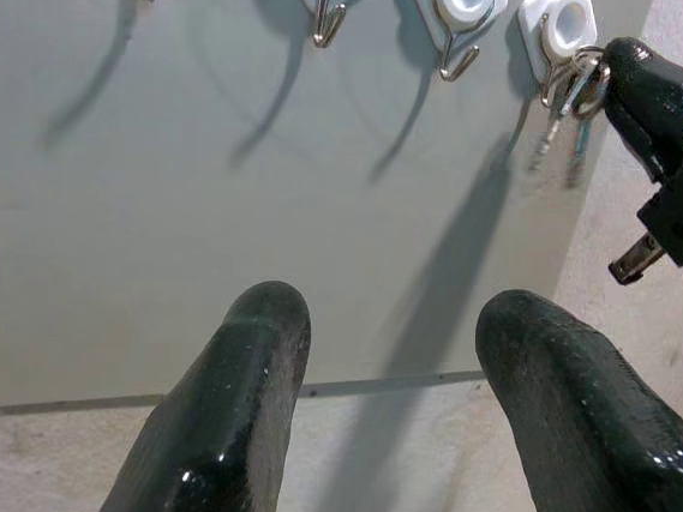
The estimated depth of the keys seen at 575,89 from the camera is 218 mm.
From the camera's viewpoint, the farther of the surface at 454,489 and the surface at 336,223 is the surface at 454,489.
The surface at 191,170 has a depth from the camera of 194 mm.
